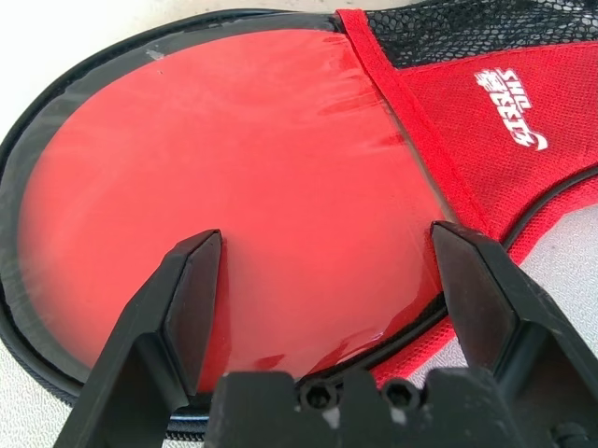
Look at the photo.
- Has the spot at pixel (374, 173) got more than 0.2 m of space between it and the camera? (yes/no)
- no
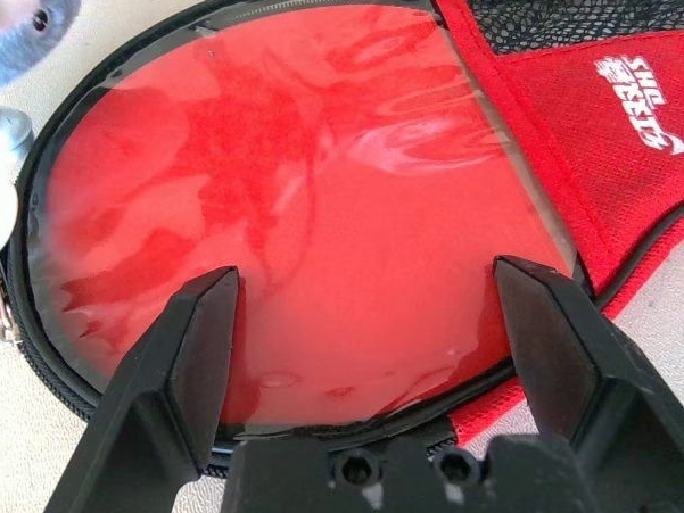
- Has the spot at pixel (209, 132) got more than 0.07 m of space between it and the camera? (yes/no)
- yes
